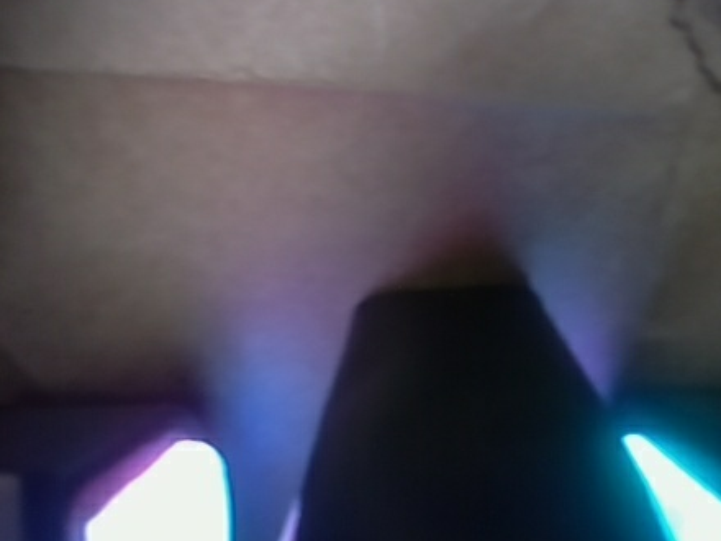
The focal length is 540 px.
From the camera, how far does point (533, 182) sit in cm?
4.9

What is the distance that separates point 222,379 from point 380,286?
2.2 centimetres

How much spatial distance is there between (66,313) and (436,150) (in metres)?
0.05

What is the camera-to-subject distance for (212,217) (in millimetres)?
56

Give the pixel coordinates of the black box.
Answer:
(446, 471)

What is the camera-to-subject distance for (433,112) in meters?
0.05

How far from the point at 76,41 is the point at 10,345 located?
3.8cm

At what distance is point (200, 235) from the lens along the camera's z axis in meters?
0.06

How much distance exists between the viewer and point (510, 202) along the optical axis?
50 mm

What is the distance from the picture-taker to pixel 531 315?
0.165 feet

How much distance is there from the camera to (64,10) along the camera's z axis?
51 mm

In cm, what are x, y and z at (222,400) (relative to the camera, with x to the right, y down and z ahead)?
(-1.6, 1.5, 6.3)

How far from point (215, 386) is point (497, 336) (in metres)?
0.03

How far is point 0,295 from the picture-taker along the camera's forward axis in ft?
0.21

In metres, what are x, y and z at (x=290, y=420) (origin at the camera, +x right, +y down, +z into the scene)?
(-0.008, 0.017, 0.062)

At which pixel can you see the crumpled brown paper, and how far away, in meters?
(372, 59), 0.048 meters
